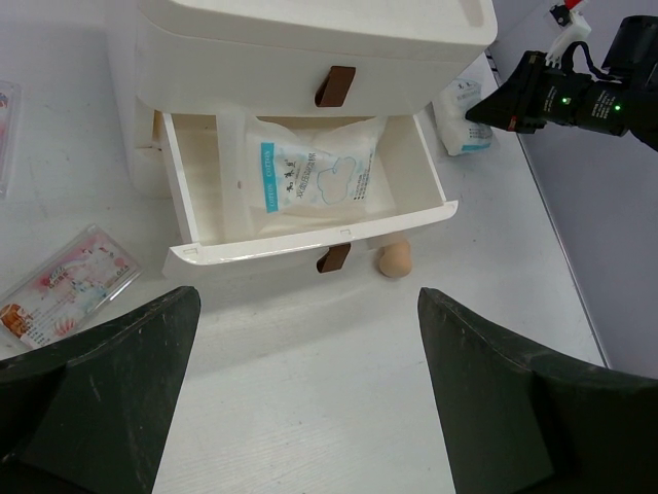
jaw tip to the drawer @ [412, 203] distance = 29.5 cm
